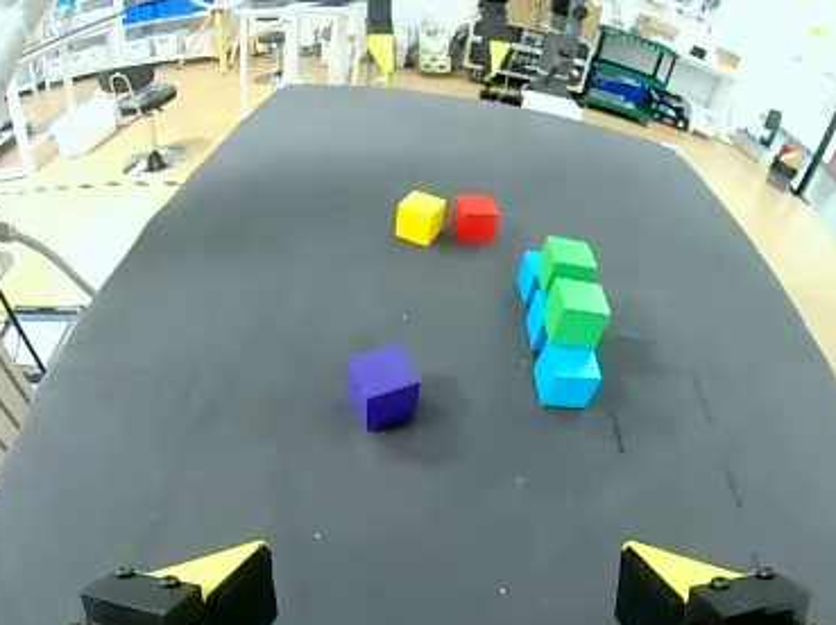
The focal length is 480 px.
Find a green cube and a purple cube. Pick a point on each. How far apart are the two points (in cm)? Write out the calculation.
Green cube: pixel (576, 309), depth ≈ 26.5 cm
Purple cube: pixel (386, 381), depth ≈ 24.6 cm
Gap across the image ≈ 11.2 cm
Depth gap = 26.5 - 24.6 = 1.9 cm
Total distance = √(gap across the image² + depth gap²) = √(11.2² + 1.9²) = 11.4 cm
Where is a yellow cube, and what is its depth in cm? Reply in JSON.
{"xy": [420, 211], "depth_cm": 36.0}
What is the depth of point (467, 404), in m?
0.28
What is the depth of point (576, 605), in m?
0.22
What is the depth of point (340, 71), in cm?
242.2
